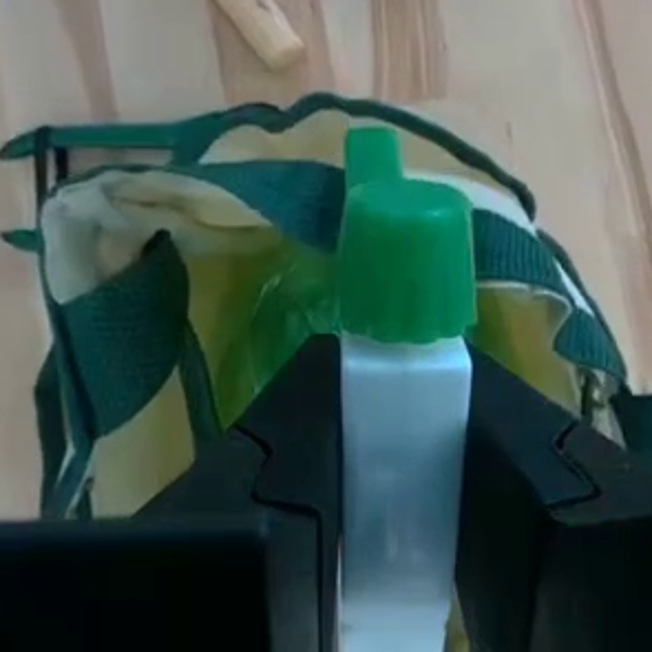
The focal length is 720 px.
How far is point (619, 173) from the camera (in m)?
0.261
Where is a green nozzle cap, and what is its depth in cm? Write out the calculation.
Pixel: (407, 228)
Endpoints: (339, 261), (471, 261)
Span in pixels = 471 - 339 = 132 px
Real span ≈ 1.6 cm
Distance from the camera = focal length * real span / span in pixels = 720 * 1.6 / 132 = 8.7 cm
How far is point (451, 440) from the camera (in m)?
0.082
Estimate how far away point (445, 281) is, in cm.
8.4
